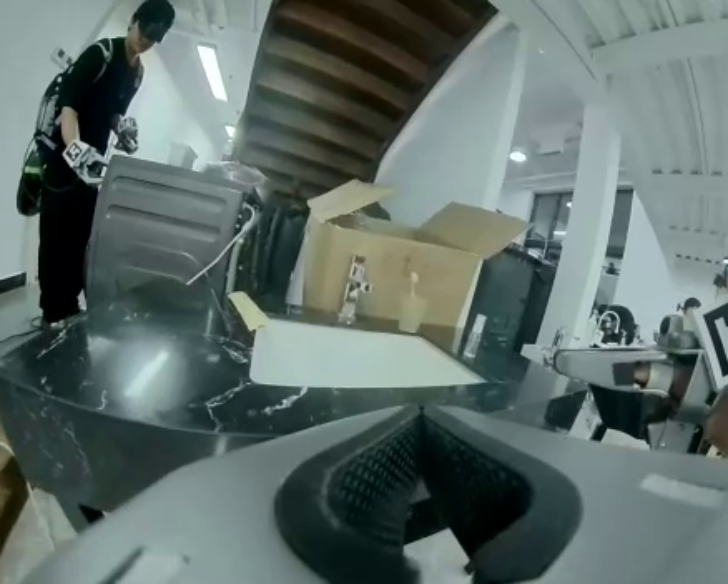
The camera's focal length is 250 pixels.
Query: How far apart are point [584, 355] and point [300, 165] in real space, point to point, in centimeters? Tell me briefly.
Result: Roughly 259.2 centimetres.
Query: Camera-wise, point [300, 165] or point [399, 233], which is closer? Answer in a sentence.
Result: Point [399, 233] sits closer.
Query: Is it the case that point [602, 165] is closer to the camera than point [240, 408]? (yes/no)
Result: No.
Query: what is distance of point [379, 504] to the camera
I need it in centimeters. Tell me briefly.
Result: 7.5 centimetres from the camera.
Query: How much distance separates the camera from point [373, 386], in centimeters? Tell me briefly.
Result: About 33.7 centimetres from the camera.
